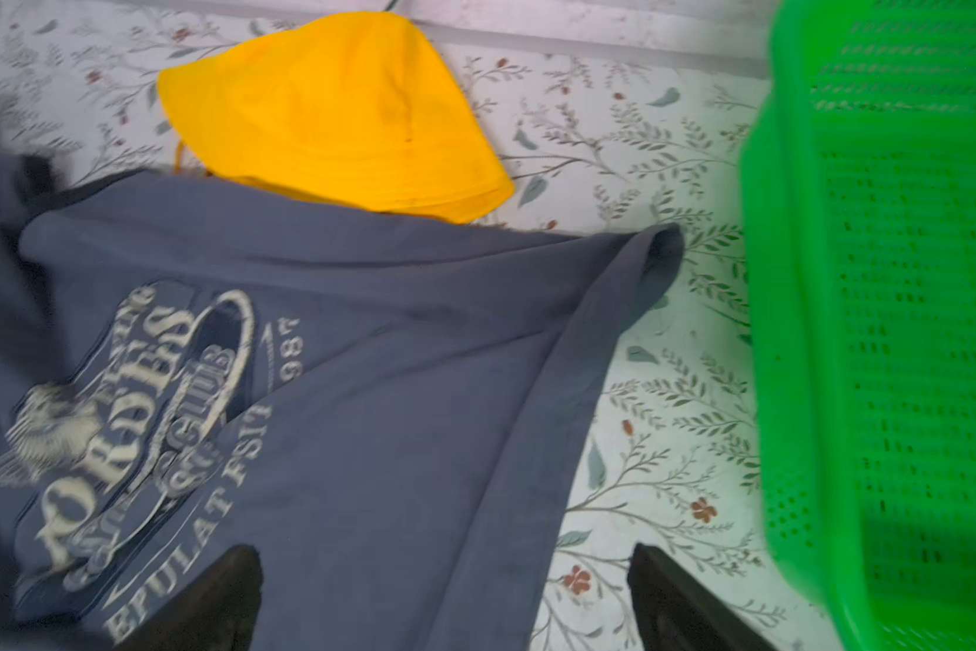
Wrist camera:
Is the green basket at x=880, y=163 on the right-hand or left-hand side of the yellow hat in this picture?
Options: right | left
right
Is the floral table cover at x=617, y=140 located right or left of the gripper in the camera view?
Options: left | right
right
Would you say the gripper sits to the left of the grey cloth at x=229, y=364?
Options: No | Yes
No
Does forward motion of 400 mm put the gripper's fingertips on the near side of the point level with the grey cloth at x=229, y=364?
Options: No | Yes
No
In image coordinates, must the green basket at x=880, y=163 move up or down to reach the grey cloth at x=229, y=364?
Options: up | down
down
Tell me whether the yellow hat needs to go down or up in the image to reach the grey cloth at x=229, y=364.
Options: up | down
down
